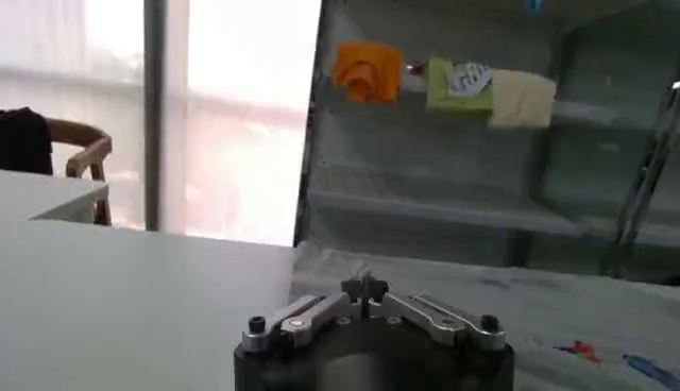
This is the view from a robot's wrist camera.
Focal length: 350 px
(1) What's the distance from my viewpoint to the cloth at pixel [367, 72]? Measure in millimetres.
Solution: 931 millimetres
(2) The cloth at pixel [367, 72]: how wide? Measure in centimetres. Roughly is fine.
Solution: 18 centimetres
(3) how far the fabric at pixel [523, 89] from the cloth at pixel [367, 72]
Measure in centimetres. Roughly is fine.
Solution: 46 centimetres
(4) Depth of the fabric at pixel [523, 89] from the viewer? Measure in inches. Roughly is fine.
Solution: 39 inches
